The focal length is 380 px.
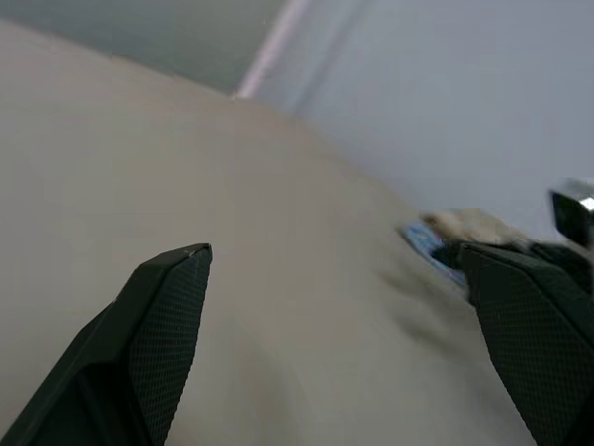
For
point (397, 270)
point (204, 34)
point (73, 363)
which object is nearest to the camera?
point (73, 363)

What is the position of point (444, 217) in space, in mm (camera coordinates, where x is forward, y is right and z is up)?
(514, 200, 8)

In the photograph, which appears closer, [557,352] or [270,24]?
[557,352]

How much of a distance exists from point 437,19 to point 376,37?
14.3 centimetres

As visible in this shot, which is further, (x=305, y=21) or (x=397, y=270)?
(x=305, y=21)

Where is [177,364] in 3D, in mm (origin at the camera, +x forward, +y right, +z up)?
(78, -25, -29)

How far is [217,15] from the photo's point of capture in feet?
2.65

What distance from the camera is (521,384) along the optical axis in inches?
2.92

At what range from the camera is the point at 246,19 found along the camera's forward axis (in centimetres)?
83.8

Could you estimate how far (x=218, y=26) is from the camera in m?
0.82

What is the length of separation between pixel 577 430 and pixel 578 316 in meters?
0.02

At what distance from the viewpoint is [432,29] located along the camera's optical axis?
840 millimetres

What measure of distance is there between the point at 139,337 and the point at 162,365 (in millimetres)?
11

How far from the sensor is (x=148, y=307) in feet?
0.21

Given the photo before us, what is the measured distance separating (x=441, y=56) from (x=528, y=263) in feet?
2.91

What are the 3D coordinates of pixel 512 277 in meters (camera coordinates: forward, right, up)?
(0.079, 0.045, -0.012)

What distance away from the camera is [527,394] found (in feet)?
0.24

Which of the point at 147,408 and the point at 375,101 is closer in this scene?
the point at 147,408

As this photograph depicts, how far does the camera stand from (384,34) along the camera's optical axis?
899 millimetres

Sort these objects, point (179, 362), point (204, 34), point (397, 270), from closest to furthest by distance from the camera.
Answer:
point (179, 362), point (397, 270), point (204, 34)

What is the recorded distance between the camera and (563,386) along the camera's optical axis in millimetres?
63

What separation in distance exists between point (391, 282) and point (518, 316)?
302 mm

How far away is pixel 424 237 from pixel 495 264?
0.56m
